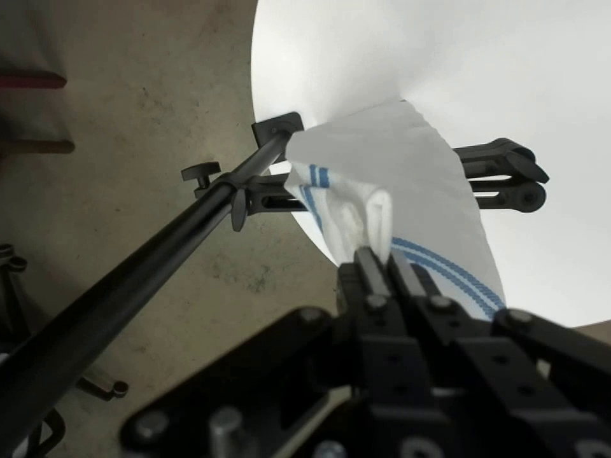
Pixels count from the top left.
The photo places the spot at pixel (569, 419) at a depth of 3.2 inches.
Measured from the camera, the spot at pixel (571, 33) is 27.8 inches away.
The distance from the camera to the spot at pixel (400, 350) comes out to 4.0 inches.
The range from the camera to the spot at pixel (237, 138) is 62.7 inches.
